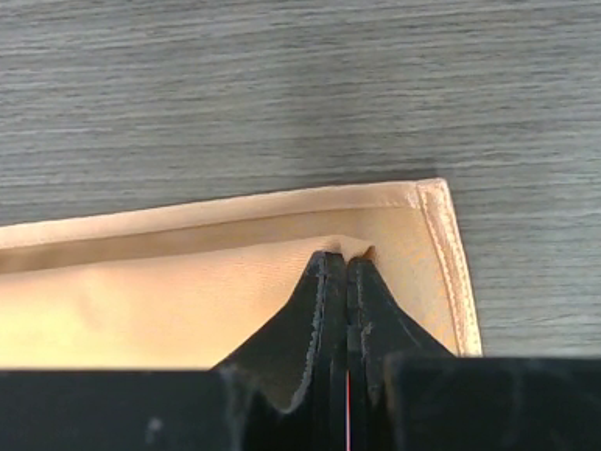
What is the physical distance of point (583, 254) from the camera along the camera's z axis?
182 millimetres

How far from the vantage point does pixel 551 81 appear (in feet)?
0.56

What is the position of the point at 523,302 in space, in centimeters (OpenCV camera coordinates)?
(7.1, 2.5, 19.1)

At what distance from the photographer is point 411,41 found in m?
0.18

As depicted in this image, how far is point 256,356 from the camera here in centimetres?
8.9

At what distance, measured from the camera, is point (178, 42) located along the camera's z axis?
0.20m

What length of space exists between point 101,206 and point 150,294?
35 mm

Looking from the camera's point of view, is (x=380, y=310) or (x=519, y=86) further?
(x=519, y=86)

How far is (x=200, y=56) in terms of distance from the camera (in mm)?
196

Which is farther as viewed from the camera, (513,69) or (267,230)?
(267,230)

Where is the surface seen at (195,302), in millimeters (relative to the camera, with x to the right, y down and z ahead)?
(-35, 26, 213)

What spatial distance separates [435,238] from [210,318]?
81mm

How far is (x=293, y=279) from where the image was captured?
0.668ft

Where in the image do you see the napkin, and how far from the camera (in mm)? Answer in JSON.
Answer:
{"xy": [92, 290], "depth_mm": 221}

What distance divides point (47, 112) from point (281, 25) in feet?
0.29

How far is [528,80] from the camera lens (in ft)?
0.57

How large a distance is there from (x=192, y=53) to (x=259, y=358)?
5.27 inches
